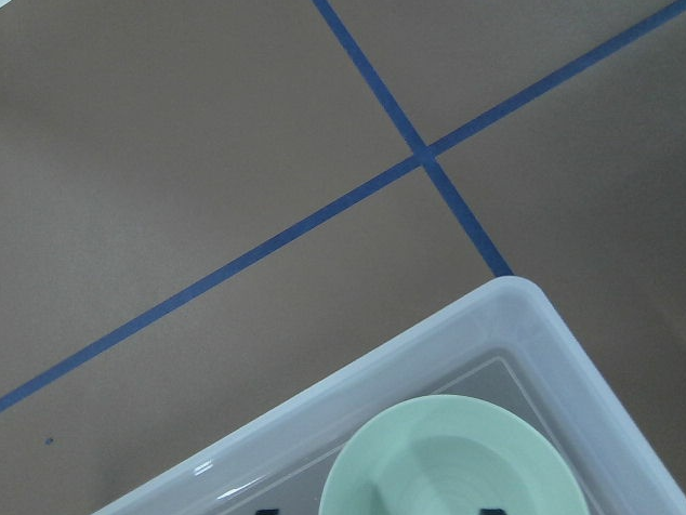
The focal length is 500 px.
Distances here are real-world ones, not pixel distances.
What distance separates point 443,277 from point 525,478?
11.8 cm

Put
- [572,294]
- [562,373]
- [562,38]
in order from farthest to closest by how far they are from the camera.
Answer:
[562,38] > [572,294] > [562,373]

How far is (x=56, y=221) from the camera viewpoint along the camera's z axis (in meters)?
0.403

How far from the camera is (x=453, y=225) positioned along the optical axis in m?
0.318

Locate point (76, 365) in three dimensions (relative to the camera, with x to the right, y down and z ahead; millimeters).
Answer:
(-188, 76, 355)

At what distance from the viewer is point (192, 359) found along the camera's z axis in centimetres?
33.4

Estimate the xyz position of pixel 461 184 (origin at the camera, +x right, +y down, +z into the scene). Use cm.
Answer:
(7.7, -4.7, 32.5)

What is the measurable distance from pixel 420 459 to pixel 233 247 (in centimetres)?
18.5

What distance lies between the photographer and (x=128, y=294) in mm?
363

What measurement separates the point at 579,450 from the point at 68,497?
0.312 metres

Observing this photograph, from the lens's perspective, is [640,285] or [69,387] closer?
[640,285]

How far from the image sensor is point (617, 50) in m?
0.327

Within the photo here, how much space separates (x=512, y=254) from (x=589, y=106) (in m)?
0.111

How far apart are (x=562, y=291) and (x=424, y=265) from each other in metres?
0.080

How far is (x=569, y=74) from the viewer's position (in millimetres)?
330

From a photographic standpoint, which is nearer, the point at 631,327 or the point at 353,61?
the point at 631,327

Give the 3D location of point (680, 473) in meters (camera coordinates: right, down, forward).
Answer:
(0.167, 0.107, 0.246)

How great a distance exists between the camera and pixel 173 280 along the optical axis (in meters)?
0.357

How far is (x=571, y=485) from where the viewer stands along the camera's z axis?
223mm

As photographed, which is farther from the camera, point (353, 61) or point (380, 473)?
point (353, 61)

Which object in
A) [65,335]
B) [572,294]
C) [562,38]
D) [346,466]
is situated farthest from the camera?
[65,335]

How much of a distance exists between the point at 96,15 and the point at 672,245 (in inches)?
19.94

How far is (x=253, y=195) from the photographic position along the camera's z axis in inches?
14.29
